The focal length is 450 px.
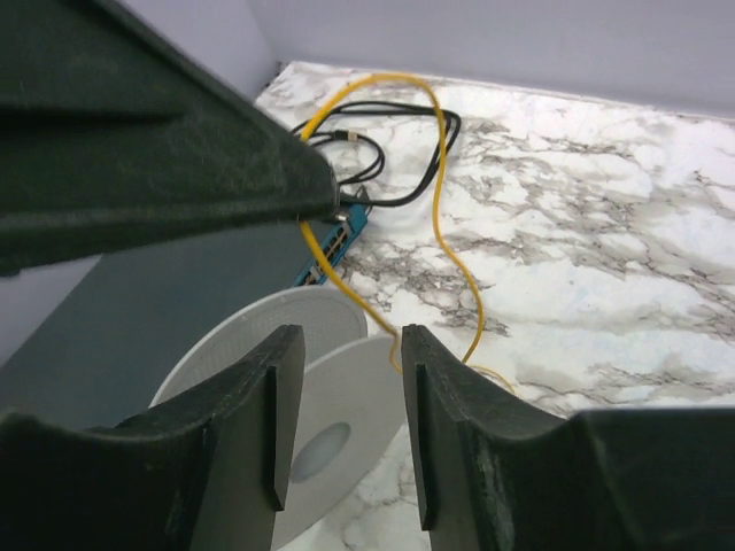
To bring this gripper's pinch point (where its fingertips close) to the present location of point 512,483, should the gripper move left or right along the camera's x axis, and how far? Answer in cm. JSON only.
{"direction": "right", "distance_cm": 2.1}

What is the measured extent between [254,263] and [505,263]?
10.81 inches

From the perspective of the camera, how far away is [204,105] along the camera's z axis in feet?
0.311

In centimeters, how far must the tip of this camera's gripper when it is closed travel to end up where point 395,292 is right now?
34.1

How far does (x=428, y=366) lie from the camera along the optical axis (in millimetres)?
103

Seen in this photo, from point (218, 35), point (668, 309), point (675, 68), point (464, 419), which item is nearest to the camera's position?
point (464, 419)

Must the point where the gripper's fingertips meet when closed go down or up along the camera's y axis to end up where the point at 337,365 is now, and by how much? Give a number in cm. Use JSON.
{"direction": "down", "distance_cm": 3.2}

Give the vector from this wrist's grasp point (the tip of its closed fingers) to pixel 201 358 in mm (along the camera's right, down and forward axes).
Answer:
(-98, 30, 127)

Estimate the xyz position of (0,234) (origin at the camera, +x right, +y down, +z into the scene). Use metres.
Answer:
(-0.061, -0.007, 0.074)

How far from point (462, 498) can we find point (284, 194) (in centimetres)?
6.9

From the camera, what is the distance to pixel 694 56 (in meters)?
0.465

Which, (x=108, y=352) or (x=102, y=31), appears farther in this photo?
(x=108, y=352)

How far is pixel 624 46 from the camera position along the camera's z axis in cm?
49.4

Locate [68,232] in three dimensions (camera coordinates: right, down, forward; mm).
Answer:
(-54, -8, 79)

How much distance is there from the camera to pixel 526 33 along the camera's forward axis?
0.544 meters

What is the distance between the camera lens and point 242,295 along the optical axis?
1.610 feet

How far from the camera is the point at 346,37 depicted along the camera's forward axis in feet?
2.312

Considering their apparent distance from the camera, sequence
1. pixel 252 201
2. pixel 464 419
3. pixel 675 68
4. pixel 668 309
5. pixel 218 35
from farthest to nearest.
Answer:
pixel 218 35, pixel 675 68, pixel 668 309, pixel 252 201, pixel 464 419

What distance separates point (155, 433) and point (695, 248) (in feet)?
1.616

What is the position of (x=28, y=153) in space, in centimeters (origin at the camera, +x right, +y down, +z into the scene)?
(-6.3, -2.3, 8.2)

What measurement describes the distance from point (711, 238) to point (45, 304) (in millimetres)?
828

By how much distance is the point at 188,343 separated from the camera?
1.570 ft

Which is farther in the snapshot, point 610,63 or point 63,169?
point 610,63

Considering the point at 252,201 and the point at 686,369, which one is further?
the point at 686,369

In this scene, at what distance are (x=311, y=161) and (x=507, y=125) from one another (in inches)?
20.90

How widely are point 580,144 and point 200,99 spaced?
52.5cm

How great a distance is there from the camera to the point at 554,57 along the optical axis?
54.9cm
